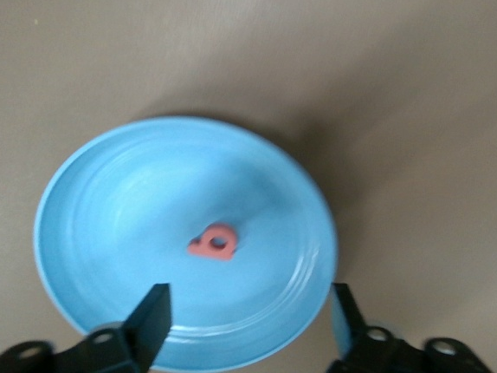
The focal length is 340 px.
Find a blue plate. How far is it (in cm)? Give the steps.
Pixel: (98, 218)
Opposite edges: (52, 178), (320, 308)
Size in the image = √((320 − 52)² + (308 − 178)²) = 298 px
True size ≈ 19.3 cm
Distance from the camera = focal length × true size ÷ size in the image = 340 × 19.3 ÷ 298 = 22.0 cm
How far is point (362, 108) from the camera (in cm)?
21.7
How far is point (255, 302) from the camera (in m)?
0.25
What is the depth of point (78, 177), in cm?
20.9
